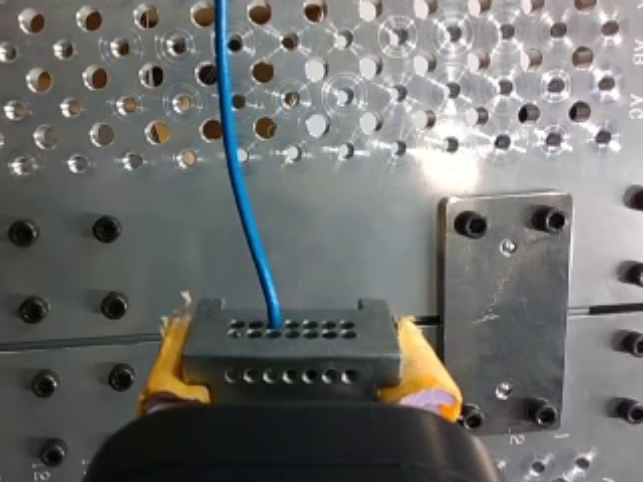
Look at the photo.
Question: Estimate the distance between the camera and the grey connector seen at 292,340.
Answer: 0.116 m

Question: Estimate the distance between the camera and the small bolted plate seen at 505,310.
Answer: 0.249 m

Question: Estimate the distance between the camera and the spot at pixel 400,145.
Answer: 0.236 m

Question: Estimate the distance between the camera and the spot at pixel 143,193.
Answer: 0.226 m

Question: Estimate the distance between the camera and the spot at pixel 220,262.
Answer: 0.234 m

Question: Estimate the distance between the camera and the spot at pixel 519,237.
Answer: 0.243 m

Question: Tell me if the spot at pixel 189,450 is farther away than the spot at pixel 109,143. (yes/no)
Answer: no

